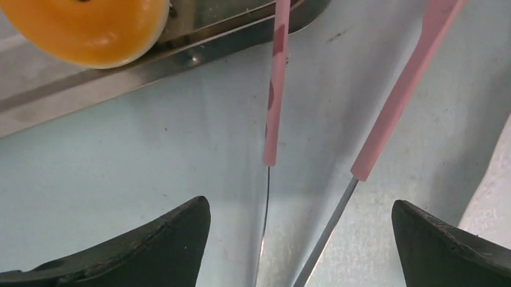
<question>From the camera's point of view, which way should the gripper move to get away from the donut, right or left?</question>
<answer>right</answer>
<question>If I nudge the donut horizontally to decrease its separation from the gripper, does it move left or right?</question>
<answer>right</answer>
